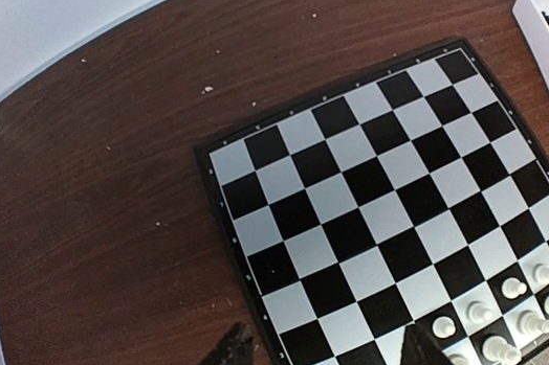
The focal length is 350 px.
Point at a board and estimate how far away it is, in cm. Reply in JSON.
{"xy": [380, 201], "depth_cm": 26.9}
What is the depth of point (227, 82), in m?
0.343
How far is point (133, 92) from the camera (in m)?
0.352
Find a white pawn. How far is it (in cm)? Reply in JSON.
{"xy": [497, 349], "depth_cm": 20.9}
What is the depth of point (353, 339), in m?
0.233
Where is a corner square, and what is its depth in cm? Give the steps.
Pixel: (266, 147)
Edge pixels: (249, 155), (282, 140)
Size in the image = sqrt((282 - 249)^2 + (155 - 140)^2) = 36 px
Actual size ≈ 3.0 cm
Distance = focal length * actual size / size in the image = 350 * 3.0 / 36 = 29.2 cm
